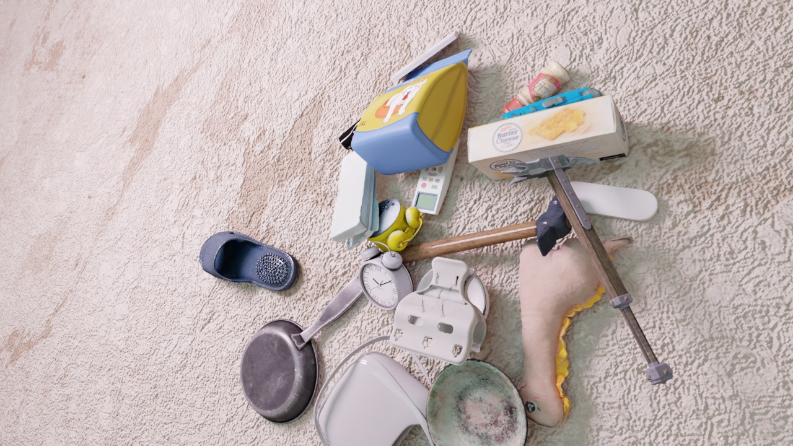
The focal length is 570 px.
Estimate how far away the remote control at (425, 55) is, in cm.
100.3
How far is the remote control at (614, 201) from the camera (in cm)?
80.9
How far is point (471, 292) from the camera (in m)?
0.836
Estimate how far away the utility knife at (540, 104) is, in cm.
85.4
